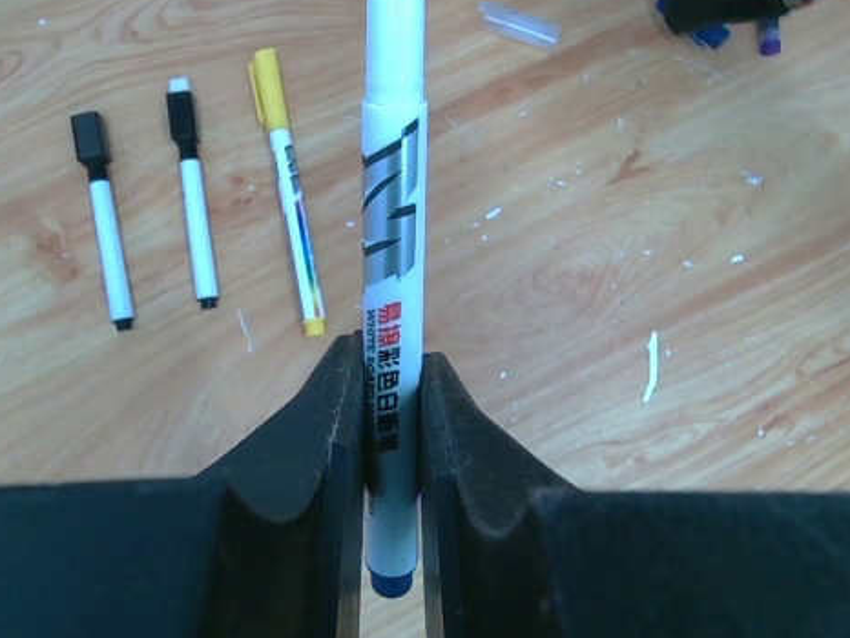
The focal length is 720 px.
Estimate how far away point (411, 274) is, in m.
0.114
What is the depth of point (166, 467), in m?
0.322
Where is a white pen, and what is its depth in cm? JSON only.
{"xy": [393, 104], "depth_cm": 10.3}
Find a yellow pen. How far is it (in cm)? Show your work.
Location: (263, 72)
Edges: (260, 52), (315, 334)
Span in pixels = √((315 − 260)² + (334 − 52)²) = 287 px
Real span ≈ 14.0 cm
Distance from the camera = focal length × real span ÷ span in pixels = 720 × 14.0 ÷ 287 = 35.1 cm
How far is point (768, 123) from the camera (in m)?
0.369
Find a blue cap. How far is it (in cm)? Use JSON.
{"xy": [396, 584], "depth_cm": 13.3}
